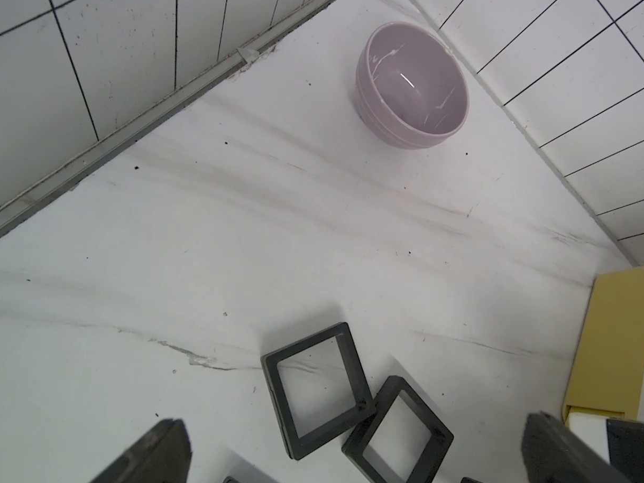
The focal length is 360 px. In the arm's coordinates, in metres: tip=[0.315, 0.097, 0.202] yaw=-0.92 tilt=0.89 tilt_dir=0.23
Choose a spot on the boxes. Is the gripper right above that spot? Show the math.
Boxes: at (318, 393)
Spot straight below the gripper: (226, 382)
Offset right in the image ≈ 0.070 m
Offset up in the image ≈ -0.009 m
Image right, in the arm's axes = (cos(yaw), sin(yaw)) = (cos(-0.92), sin(-0.92)) = (0.606, -0.796)
Image up, in the arm's axes = (-sin(yaw), cos(yaw)) = (0.796, 0.606)
Move = offset right × image right + offset up × image up = 0.070 × (0.606, -0.796) + (-0.009) × (0.796, 0.606) = (0.035, -0.061) m
Target = tip + move = (0.315, 0.097) + (0.035, -0.061) = (0.350, 0.036) m
Length of the move = √(0.035² + (-0.061)²) = 0.070 m
Lined up (within 0.02 m)? 0.070 ≥ 0.02, so no
